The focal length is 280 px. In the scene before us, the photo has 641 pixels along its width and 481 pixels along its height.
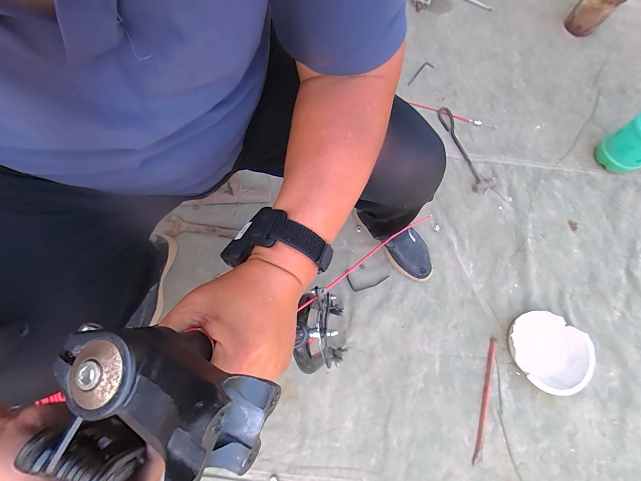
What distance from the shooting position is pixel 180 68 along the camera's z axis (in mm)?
187

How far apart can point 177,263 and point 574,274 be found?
104.0cm

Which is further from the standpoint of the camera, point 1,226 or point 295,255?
point 1,226

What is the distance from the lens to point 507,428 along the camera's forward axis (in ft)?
2.094

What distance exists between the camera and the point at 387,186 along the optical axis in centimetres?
37.7

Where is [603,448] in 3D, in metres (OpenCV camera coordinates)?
(0.628, 0.461, 0.620)

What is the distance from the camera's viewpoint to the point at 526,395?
654 millimetres

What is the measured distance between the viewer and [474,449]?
62.8 cm

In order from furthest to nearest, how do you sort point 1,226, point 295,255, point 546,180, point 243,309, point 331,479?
1. point 546,180
2. point 331,479
3. point 1,226
4. point 295,255
5. point 243,309

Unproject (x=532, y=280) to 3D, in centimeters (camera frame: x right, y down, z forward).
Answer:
(55.8, 10.5, 73.4)

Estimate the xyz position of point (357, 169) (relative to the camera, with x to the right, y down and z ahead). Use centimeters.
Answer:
(3.3, -6.4, 24.9)

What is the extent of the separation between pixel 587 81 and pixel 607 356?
0.843m

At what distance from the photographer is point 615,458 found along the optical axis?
0.614m

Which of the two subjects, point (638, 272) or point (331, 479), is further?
point (638, 272)

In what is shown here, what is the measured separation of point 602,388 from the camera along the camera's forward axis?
65.0 cm

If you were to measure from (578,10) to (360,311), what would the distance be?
54.31 inches

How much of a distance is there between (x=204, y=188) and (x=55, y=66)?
0.228 m

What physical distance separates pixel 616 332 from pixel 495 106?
72.5 cm

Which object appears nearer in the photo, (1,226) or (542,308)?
(1,226)

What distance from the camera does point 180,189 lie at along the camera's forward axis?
1.160 feet

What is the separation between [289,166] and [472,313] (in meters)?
0.663

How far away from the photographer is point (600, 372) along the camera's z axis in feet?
2.174

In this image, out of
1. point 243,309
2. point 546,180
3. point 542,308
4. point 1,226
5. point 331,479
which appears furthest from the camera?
point 546,180
